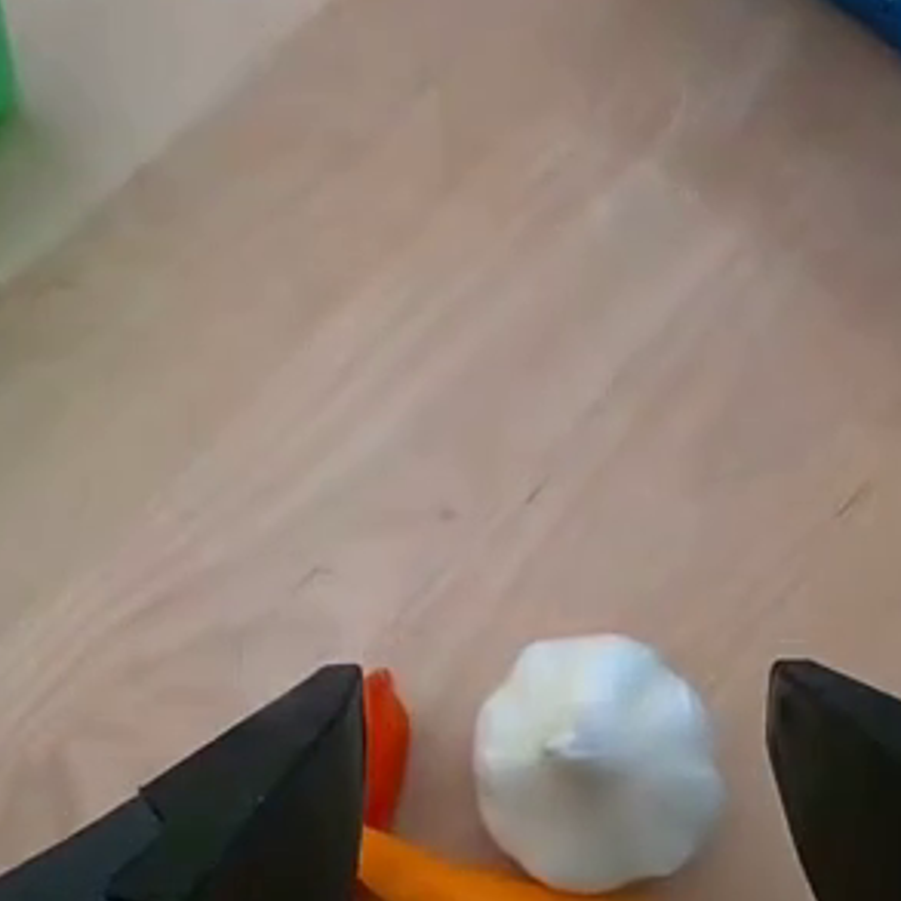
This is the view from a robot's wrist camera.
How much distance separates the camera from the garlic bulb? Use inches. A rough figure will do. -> 5
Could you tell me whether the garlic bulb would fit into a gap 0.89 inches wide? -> No
